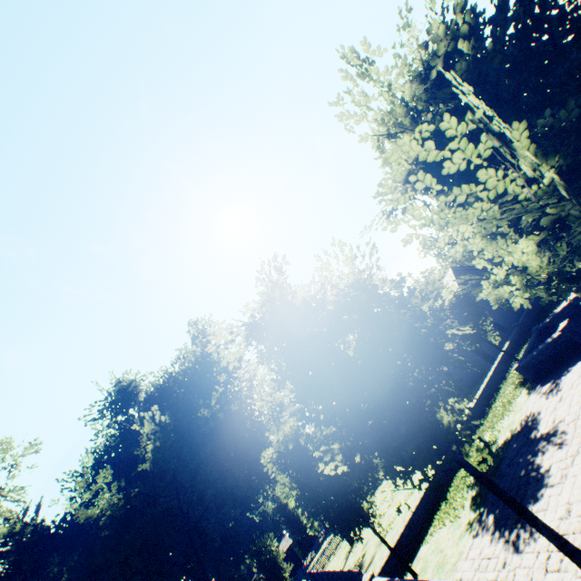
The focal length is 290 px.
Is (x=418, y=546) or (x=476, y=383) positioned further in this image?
(x=476, y=383)

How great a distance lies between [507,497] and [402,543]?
11020mm

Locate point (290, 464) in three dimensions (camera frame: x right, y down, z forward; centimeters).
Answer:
(2, 795, 1328)

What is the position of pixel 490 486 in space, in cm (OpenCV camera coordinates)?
(387, 379, 562)

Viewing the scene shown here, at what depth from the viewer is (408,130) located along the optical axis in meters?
3.12

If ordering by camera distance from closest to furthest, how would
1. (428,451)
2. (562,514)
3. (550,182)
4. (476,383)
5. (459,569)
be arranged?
(550,182)
(428,451)
(562,514)
(459,569)
(476,383)

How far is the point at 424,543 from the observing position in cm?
1258

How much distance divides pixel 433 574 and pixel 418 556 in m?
2.48

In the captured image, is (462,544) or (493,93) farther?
(462,544)

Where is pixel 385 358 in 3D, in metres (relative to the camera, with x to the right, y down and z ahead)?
(2.02, 1.44, 6.18)

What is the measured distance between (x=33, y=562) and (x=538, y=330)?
42.7 m

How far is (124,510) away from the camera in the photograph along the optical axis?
2202cm

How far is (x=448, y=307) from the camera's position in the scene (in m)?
19.4

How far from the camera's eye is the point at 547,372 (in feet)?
42.5

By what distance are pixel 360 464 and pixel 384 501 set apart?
93.4ft

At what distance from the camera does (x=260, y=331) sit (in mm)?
7668

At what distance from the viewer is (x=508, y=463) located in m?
10.7

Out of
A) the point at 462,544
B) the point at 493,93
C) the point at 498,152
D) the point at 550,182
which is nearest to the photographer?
the point at 550,182

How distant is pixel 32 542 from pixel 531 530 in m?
38.2

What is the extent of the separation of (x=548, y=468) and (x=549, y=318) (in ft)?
30.5

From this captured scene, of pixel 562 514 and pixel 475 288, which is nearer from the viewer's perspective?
pixel 475 288

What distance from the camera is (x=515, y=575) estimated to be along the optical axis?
265 inches

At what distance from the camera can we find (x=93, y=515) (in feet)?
66.6
